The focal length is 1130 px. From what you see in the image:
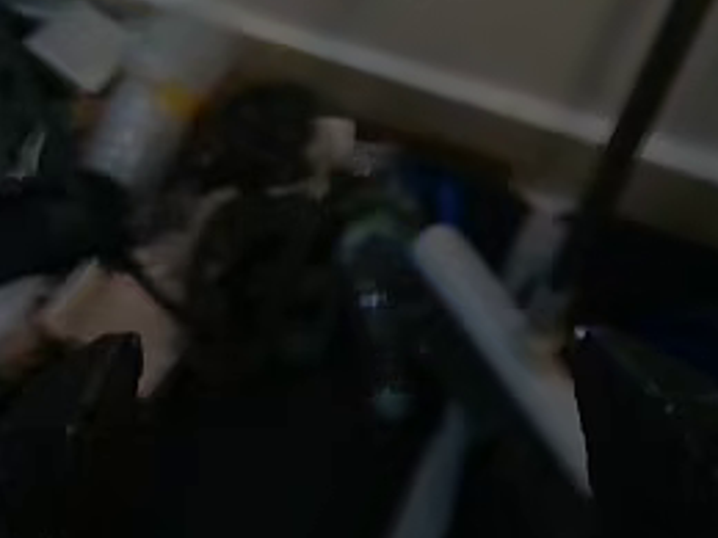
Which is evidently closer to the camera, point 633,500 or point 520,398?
point 633,500

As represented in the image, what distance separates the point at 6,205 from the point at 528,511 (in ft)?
1.285

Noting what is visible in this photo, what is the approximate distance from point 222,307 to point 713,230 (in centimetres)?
34.1

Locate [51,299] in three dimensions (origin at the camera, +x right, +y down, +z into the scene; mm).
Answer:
(-197, 19, 718)

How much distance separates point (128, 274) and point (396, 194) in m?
0.186

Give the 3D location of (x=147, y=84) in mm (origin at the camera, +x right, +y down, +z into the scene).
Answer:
(-142, -124, 755)

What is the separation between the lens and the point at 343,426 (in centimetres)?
73.9

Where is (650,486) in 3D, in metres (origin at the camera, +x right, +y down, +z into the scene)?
(0.024, 0.018, 0.094)

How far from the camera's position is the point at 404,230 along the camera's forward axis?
745 millimetres

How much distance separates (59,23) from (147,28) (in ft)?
0.225

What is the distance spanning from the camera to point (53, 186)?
28.88 inches

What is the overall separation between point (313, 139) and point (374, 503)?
0.256 m

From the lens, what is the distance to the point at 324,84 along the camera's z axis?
2.617 ft

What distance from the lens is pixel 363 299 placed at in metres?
0.743

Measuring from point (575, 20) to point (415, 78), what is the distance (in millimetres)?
131

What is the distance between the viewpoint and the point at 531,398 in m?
0.661

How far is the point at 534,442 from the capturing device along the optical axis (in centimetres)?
67.2

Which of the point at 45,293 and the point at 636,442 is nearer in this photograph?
the point at 636,442

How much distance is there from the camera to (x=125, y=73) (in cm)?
76.6

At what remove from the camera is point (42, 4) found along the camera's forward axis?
80.0 cm
